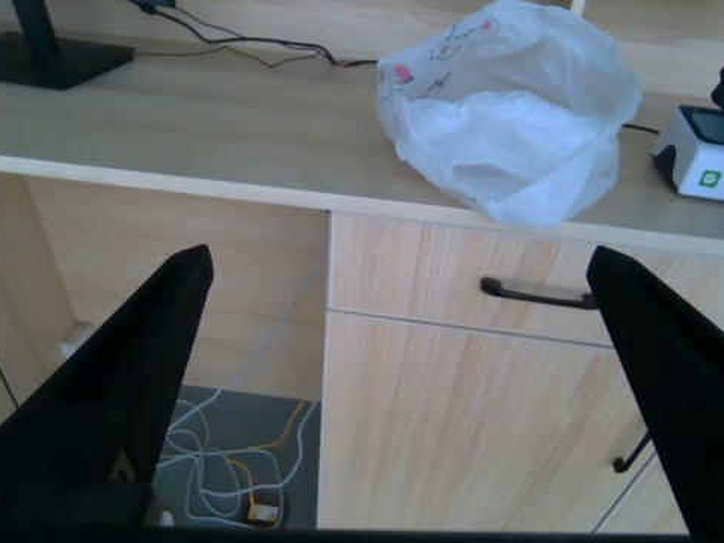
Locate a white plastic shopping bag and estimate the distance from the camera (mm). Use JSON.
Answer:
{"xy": [512, 104], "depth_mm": 418}

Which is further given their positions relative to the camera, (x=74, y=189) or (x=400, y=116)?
(x=74, y=189)

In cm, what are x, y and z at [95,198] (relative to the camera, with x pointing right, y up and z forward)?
(-57.3, 15.7, 108.7)

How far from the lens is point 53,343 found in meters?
1.245

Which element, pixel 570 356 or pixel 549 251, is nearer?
pixel 549 251

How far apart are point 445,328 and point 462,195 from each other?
0.183 metres

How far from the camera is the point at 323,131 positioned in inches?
23.86

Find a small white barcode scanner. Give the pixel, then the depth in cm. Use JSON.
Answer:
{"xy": [723, 159], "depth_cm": 50.7}

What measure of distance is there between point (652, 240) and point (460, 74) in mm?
294

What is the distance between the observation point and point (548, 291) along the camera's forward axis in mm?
524

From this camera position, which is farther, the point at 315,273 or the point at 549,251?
the point at 315,273

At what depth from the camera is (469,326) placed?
561 mm

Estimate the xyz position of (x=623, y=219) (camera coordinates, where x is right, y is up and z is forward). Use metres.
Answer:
(0.254, 0.050, 0.481)

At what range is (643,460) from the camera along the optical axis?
26.12 inches

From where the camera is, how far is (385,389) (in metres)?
0.639

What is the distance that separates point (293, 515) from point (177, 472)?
30.8cm

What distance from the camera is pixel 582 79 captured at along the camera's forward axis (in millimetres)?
583

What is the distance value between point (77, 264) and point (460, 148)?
109.3 cm

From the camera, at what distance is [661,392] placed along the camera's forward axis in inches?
3.93
